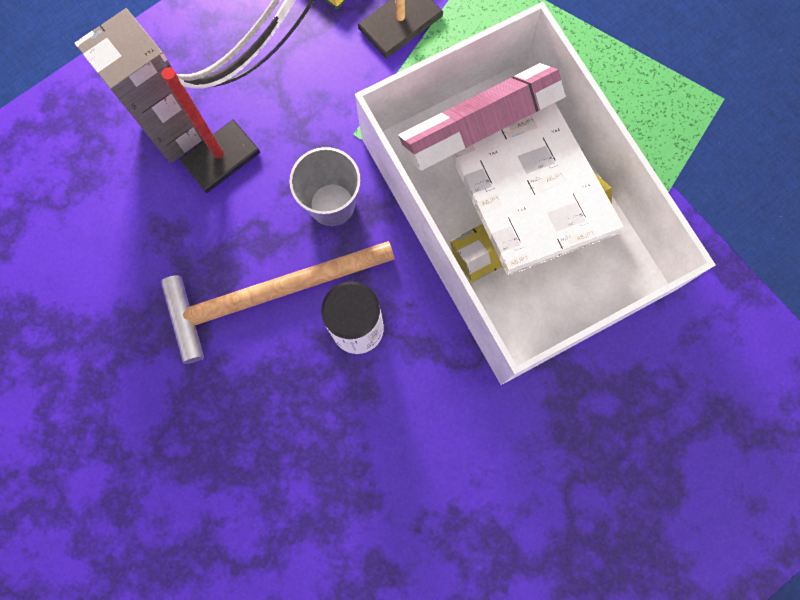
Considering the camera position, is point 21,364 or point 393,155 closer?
point 393,155

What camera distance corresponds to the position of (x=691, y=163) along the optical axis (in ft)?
5.89

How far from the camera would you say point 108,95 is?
990 mm

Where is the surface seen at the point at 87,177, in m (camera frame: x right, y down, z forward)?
(-0.422, -0.165, 0.964)

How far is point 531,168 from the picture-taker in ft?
2.83

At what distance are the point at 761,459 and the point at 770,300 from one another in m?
0.20

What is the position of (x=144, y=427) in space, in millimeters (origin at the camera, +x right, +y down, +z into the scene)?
(-319, 159, 891)

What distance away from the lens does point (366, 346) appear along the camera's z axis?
2.833ft

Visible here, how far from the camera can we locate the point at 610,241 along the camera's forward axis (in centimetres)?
93.1

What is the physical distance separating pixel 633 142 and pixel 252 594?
697mm

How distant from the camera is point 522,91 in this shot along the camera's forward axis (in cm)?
84.2

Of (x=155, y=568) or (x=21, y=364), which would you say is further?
(x=21, y=364)

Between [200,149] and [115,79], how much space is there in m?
0.19

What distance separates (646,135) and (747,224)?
0.95 metres

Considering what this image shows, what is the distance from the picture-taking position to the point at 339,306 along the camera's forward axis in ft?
2.61

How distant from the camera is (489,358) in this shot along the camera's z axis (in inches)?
34.56

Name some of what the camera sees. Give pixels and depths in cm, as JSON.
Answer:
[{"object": "box", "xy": [482, 115], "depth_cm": 84.0}, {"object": "book", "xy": [535, 191], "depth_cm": 85.3}]
